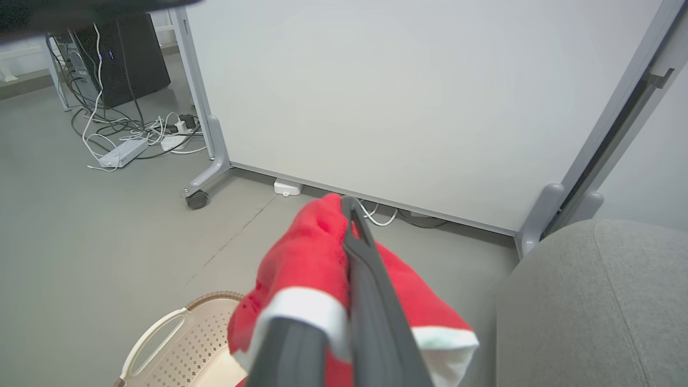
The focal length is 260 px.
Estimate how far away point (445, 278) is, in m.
0.644
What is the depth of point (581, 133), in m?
0.493
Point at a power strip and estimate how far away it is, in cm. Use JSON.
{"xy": [124, 153], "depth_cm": 105.6}
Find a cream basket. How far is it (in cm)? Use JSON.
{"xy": [183, 339], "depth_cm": 41.2}
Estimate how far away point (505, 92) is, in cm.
50.3
